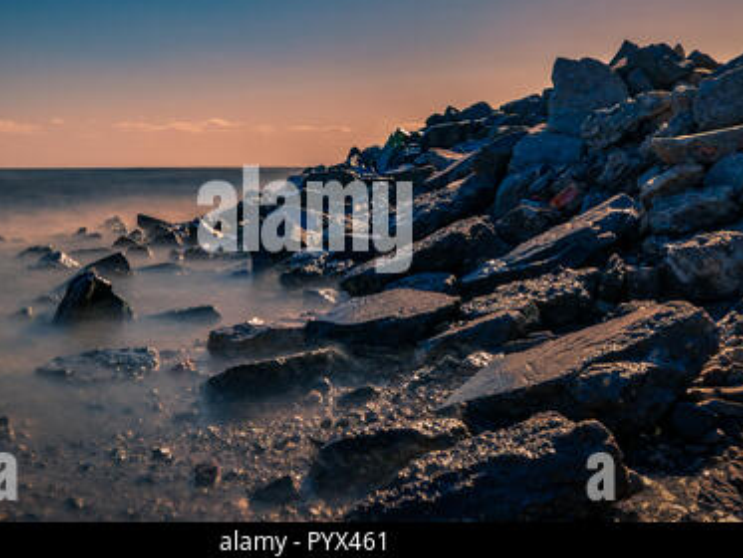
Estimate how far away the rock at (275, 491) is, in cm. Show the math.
Endpoints: (250, 499), (299, 485)
True size ≈ 33.7 cm
Size in the image = √((299 - 250)² + (499 - 485)²) = 51 px
Focal length ≈ 520 px
Depth = focal length × true size / size in the image = 520 × 33.7 / 51 = 343.6 cm
